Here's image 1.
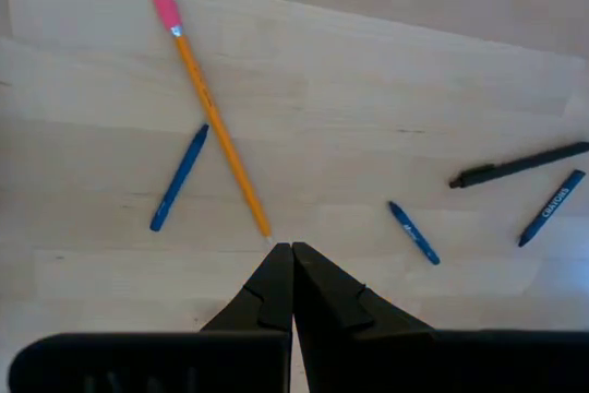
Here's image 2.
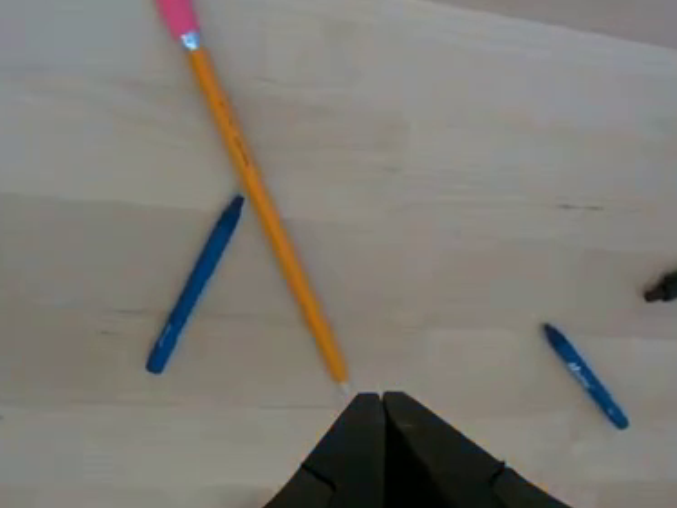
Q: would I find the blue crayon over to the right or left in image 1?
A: left
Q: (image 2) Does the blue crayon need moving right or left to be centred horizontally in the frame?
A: right
